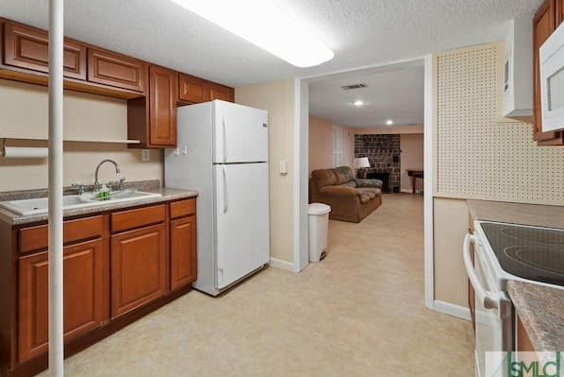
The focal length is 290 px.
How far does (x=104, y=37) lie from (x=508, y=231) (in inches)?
105

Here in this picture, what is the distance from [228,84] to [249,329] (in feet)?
8.32

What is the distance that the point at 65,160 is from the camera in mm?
2184

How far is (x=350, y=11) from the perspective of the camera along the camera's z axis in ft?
5.53

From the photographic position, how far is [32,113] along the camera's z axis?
78.3 inches

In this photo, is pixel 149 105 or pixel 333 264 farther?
pixel 333 264

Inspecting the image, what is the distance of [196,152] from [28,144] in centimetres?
117

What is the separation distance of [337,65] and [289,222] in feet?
5.41

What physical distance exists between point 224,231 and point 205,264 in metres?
0.36

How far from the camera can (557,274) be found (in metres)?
0.89

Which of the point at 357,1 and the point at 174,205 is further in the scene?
the point at 174,205

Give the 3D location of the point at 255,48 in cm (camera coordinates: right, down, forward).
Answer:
(-21, -107, 220)

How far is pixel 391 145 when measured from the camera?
990 cm

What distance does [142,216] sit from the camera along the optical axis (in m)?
2.13

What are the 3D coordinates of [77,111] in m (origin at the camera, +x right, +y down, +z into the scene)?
(-1.62, -0.61, 2.25)

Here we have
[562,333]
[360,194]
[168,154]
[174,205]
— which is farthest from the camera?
[360,194]

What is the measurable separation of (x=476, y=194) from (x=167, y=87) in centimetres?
274

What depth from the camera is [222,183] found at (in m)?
2.49

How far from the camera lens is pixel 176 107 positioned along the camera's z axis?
2733mm

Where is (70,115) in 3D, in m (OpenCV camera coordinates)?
(-1.65, -0.56, 2.21)

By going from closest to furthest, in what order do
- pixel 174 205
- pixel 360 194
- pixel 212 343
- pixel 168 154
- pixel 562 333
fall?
pixel 562 333, pixel 212 343, pixel 174 205, pixel 168 154, pixel 360 194

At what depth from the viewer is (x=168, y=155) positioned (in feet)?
9.31

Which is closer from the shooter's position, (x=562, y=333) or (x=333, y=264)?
(x=562, y=333)
